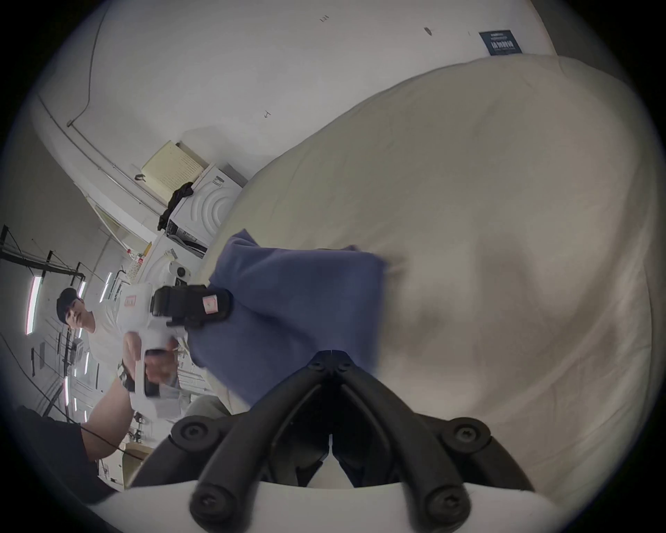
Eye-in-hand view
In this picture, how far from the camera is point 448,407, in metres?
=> Somewhere near 0.093 metres.
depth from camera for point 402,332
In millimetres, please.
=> The depth is 145 millimetres.
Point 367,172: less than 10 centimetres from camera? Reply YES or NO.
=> NO.
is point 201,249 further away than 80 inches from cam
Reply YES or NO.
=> NO.
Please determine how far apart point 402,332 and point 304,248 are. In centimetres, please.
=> They're about 20.2 centimetres apart.
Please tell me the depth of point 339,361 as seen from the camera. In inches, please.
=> It's roughly 3.6 inches from the lens.
